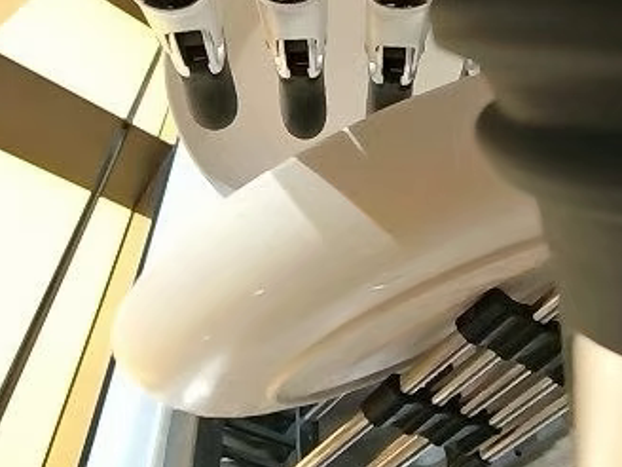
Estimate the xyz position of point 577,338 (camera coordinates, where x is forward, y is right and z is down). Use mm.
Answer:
(73, 33, 13)

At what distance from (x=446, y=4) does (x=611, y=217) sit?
28 mm

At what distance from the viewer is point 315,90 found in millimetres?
174

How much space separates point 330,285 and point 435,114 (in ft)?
0.15

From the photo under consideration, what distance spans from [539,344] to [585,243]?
15.0 cm

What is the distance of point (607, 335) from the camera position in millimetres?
68

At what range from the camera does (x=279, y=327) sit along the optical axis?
0.15 m

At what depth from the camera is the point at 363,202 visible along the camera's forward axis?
5.24 inches

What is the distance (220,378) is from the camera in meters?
0.16

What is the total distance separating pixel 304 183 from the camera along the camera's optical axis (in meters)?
0.14

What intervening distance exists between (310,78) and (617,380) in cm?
12.1

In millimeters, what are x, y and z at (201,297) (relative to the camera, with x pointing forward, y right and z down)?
(151, -27, 16)

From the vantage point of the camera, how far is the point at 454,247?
13.7cm

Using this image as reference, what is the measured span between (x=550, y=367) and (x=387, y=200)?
0.12 meters

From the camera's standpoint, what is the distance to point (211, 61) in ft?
0.48

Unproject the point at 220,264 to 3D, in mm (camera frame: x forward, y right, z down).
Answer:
(147, -22, 8)

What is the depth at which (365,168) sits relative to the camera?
133 millimetres
